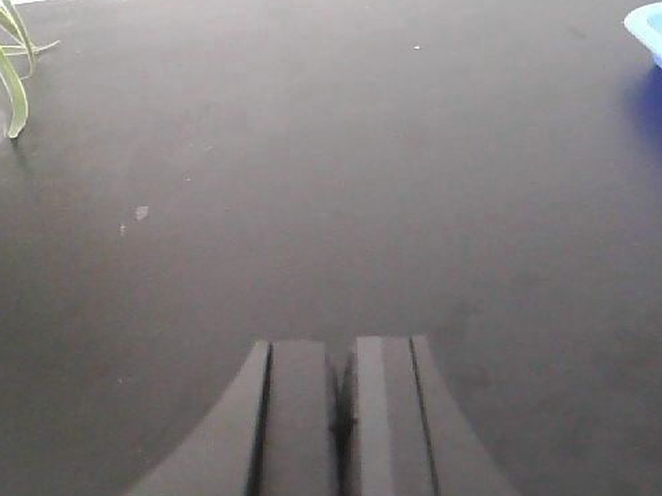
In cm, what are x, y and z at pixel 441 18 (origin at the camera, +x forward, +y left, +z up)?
(57.5, -9.7, 20.2)

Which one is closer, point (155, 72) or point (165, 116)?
point (165, 116)

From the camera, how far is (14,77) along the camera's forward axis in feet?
1.721

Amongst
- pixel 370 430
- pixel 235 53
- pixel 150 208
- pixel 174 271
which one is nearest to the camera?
pixel 370 430

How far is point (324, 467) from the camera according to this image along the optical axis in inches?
3.41

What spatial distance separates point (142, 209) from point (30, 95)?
241 mm

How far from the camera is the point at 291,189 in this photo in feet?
1.298

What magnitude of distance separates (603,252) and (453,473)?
0.260 m

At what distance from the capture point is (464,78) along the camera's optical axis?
0.477 metres

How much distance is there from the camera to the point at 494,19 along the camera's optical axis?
556 millimetres

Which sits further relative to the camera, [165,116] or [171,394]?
[165,116]

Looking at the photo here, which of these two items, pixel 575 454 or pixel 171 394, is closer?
pixel 575 454

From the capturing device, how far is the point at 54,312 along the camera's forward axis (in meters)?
0.338

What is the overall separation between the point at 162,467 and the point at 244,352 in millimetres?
218

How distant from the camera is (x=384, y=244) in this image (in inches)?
13.49

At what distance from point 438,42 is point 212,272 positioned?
0.302 metres

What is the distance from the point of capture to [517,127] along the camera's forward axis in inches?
16.26

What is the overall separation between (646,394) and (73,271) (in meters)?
0.283

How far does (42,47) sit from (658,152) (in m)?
0.564

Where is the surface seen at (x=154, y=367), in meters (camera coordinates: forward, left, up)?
(0.299, 0.078, -0.053)

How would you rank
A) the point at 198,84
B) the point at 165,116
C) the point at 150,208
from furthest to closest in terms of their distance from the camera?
the point at 198,84, the point at 165,116, the point at 150,208

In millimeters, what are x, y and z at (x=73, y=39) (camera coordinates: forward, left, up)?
(658, 256, 208)

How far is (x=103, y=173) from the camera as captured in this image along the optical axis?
0.443 meters
